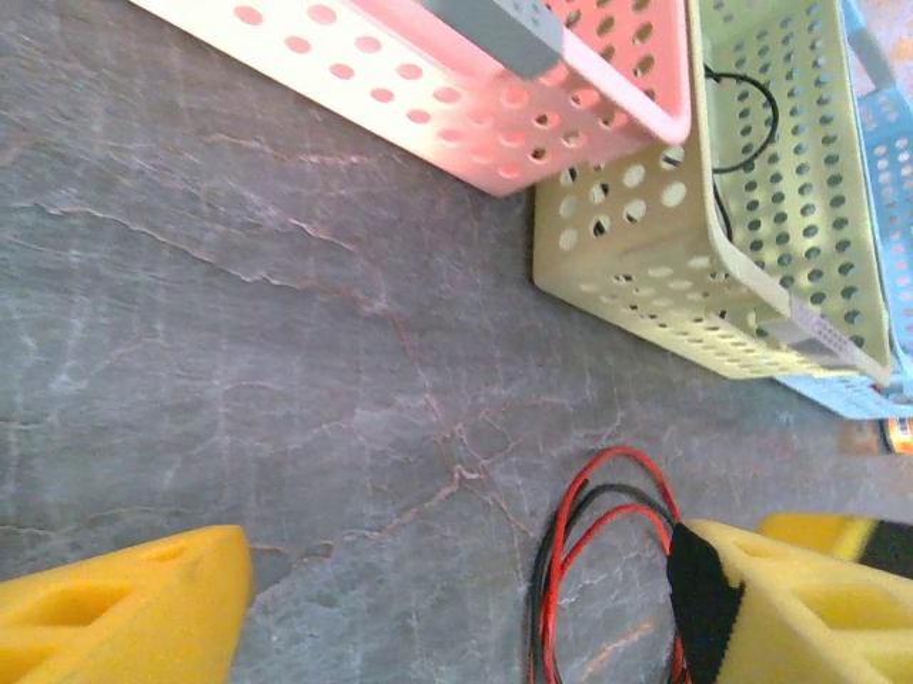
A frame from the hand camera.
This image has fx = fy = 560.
In the gripper's forward direction, the gap from the tips to the pink basket at [381, 63] measures 11 cm.
In the gripper's forward direction, the gap from the tips to the green basket at [781, 299] measures 12 cm.
You point straight at the pink basket at [381, 63] after moving 2 cm to the left and 7 cm up.
The side-to-side move that centers the gripper on the green basket at [781, 299] is 12 cm to the right.
